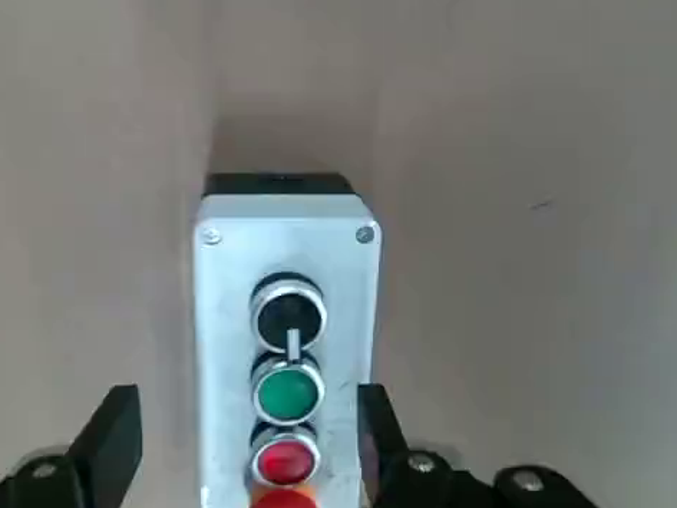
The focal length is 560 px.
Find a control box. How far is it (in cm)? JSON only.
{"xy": [286, 246], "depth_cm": 20.6}
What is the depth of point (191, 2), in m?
0.240
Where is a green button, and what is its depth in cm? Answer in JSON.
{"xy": [289, 393], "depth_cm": 21.3}
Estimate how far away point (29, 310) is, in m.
0.278
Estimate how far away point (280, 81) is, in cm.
25.4
